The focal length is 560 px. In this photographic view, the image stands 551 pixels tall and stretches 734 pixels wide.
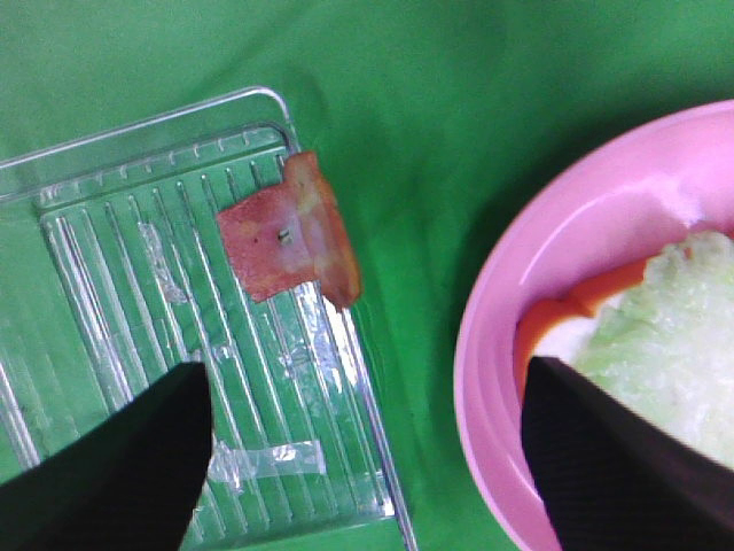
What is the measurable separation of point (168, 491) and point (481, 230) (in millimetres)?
168

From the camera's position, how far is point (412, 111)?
22.9 cm

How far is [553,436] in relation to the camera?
0.344 ft

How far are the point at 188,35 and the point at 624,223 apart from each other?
190mm

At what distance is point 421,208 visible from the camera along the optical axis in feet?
0.771

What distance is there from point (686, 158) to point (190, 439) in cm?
20.0

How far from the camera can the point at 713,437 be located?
0.217 metres

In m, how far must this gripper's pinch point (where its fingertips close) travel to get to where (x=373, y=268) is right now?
0.123

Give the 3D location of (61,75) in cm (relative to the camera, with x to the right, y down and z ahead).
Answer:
(-12.5, -7.2, 23.6)

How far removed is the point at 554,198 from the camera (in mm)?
208

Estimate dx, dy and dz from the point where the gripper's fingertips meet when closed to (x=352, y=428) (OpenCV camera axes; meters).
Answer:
(-0.005, 0.048, 0.134)

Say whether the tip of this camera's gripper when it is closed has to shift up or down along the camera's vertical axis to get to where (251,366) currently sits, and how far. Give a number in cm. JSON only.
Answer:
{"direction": "down", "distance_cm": 2.0}

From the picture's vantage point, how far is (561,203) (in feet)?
0.703

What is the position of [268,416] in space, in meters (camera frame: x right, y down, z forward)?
(-0.043, 0.075, 0.256)

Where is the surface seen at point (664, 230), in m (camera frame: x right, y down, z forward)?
(0.118, -0.008, 0.225)

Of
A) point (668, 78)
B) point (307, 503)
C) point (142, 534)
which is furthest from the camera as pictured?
point (307, 503)

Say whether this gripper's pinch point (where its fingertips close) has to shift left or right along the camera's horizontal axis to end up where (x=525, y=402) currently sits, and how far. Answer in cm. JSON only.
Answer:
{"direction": "right", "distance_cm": 3.4}

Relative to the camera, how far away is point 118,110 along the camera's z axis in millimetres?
237

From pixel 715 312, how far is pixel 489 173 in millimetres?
97

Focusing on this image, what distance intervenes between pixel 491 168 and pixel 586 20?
6.5 cm

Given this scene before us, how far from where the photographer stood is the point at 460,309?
241mm

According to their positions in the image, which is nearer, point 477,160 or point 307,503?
point 477,160

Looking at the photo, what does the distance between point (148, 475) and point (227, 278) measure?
0.162 meters

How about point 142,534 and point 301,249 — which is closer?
point 142,534

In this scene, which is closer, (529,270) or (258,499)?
(529,270)

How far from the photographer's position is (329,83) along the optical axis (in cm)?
22.9

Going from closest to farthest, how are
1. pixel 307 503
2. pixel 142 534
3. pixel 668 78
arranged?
pixel 142 534 < pixel 668 78 < pixel 307 503
